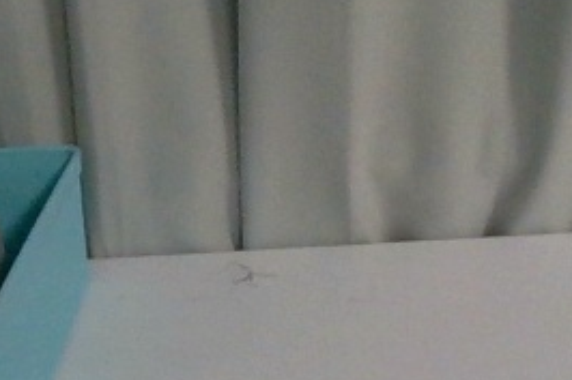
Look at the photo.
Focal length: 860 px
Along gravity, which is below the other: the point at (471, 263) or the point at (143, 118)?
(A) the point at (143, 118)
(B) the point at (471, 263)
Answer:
(B) the point at (471, 263)
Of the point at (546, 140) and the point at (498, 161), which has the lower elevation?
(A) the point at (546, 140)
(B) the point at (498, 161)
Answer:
(B) the point at (498, 161)
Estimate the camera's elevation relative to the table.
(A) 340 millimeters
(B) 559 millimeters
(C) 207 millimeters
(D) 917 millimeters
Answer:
(A) 340 millimeters
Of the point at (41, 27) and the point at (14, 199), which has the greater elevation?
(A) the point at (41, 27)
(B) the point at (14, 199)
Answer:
(A) the point at (41, 27)
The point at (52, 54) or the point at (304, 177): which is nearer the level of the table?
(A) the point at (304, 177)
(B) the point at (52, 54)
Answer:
(A) the point at (304, 177)
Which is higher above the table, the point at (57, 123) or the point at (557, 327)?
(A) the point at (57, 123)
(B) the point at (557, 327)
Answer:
(A) the point at (57, 123)
